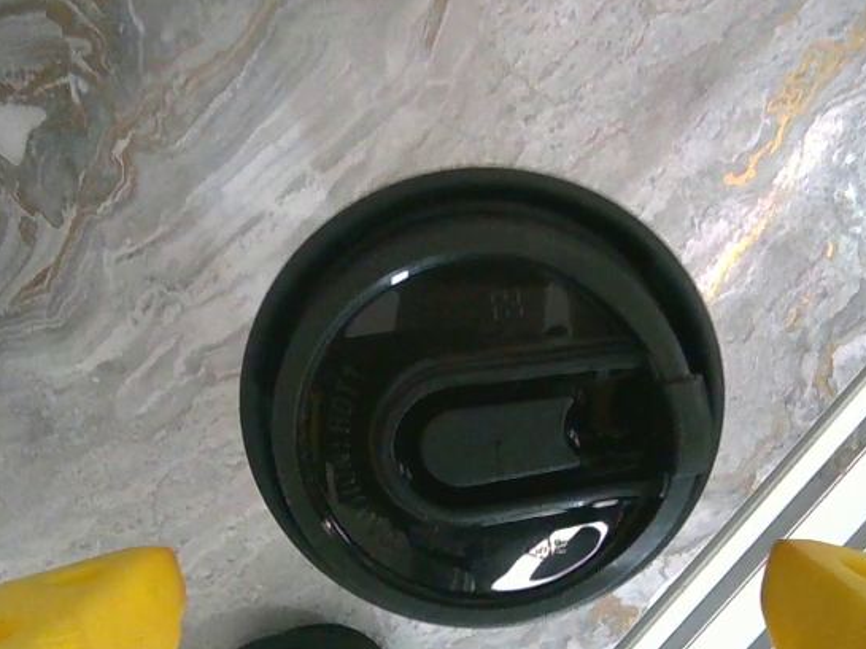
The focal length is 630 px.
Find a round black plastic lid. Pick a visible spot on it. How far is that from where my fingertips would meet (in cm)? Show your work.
Where the fingertips would meet: pixel (469, 579), depth: about 9.3 cm
Round black plastic lid: pixel (482, 395), depth: about 10.0 cm
Ahead = object depth - fingertip depth = 10.0 - 9.3 = 0.7 cm
Right of the fingertips: about 0.2 cm
Down from the fingertips: about -2.7 cm
Distance = sqrt(ahead^2 + right^2 + down^2) = sqrt(0.7^2 + 0.2^2 + (-2.7)^2) = 2.8 cm
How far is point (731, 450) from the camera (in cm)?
23.3
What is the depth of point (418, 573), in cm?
11.1
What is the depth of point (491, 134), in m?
0.209
